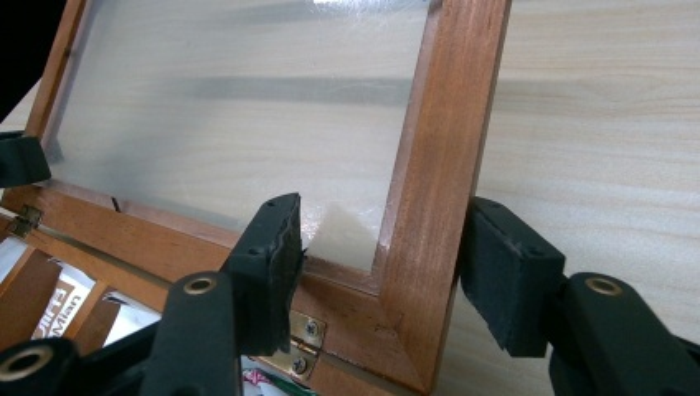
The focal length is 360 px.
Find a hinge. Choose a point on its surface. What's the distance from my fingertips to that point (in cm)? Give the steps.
Where the fingertips would meet: pixel (377, 225), depth ≈ 11.2 cm
Hinge: pixel (294, 363), depth ≈ 8.0 cm
Forward = object depth − fingertip depth = 8.0 − 11.2 = -3.2 cm
Right of the fingertips ≈ -2.1 cm
Down from the fingertips ≈ 2.9 cm
Straight-line distance = √(forward² + right² + down²) = √((-3.2)² + (-2.1)² + 2.9²) = 4.8 cm
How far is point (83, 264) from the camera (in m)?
0.148
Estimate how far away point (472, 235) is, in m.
0.085
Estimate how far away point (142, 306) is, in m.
0.110
